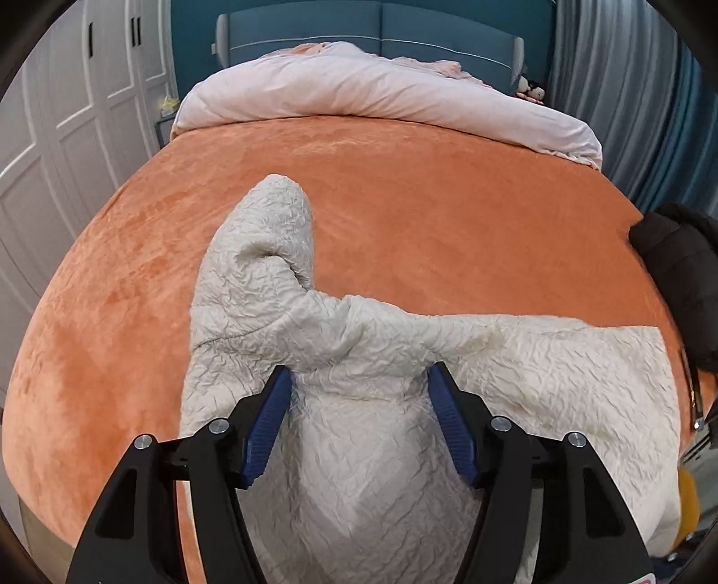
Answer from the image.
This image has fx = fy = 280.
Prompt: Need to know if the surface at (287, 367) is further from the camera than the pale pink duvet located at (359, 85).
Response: no

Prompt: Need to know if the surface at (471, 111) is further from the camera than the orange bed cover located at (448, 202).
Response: yes

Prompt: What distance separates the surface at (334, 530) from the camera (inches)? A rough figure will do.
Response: 3 inches

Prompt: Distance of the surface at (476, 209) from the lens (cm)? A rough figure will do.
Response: 41 centimeters

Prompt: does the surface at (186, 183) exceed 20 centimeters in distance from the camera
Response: yes

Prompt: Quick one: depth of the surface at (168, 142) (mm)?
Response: 1250 millimeters

